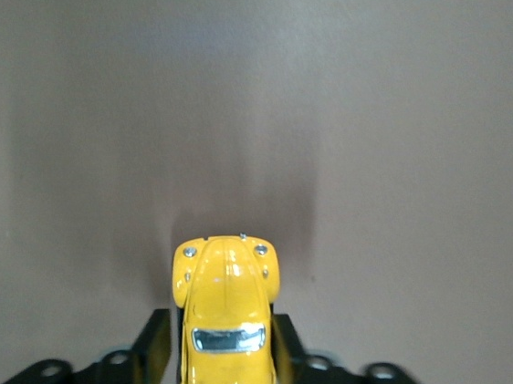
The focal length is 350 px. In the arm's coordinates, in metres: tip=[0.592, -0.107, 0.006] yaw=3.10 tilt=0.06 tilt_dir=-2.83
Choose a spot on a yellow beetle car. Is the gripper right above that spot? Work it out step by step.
Yellow beetle car: pixel (225, 276)
Going straight down, the gripper lands at: (223, 329)
Error right in the picture ≈ 0.002 m
Error up in the picture ≈ 0.033 m
Picture right, in the arm's axes = (cos(yaw), sin(yaw)) = (cos(3.10), sin(3.10)) = (-0.999, 0.042)
Picture up, in the arm's axes = (-sin(yaw), cos(yaw)) = (-0.042, -0.999)
Move = error right × picture right + error up × picture up = 0.002 × (-0.999, 0.042) + 0.033 × (-0.042, -0.999) = (-0.003, -0.033) m
Target = tip + move = (0.592, -0.107) + (-0.003, -0.033) = (0.589, -0.140) m
Distance to move = √((-0.003)² + (-0.033)²) = 0.033 m
Lined up (within 0.02 m)? 0.033 ≥ 0.02, so no
